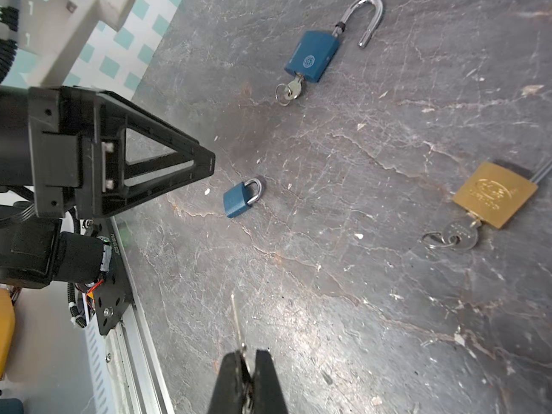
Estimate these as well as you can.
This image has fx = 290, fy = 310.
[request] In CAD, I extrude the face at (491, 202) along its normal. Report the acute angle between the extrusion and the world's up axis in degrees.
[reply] 3
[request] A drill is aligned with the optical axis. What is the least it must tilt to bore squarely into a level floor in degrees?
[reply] 40
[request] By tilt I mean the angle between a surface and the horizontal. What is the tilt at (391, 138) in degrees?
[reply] 0
